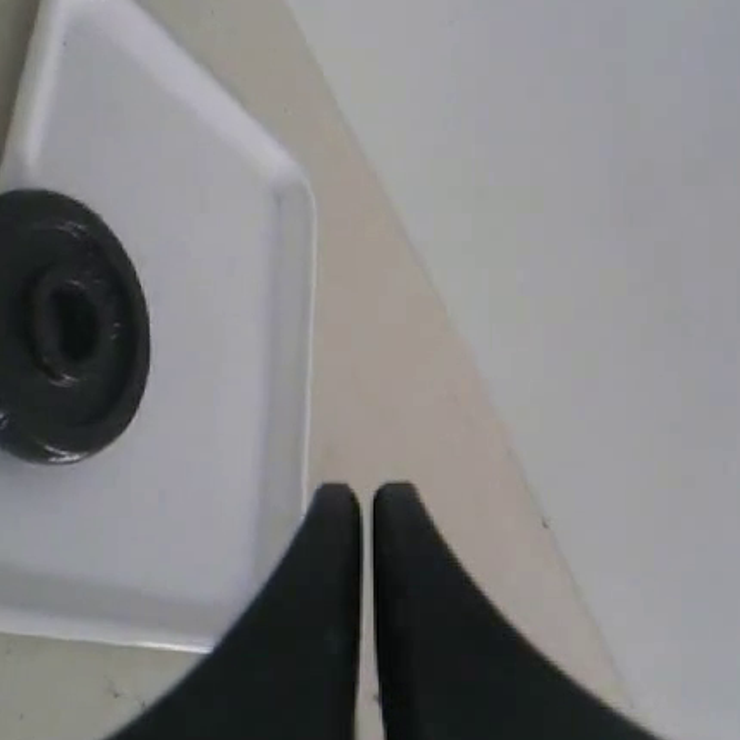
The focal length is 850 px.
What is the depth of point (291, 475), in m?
0.424
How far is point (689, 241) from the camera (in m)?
0.580
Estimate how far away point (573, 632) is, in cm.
82.4
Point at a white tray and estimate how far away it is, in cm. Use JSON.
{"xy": [205, 283], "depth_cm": 40.1}
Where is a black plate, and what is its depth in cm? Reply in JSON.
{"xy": [43, 327], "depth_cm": 27.4}
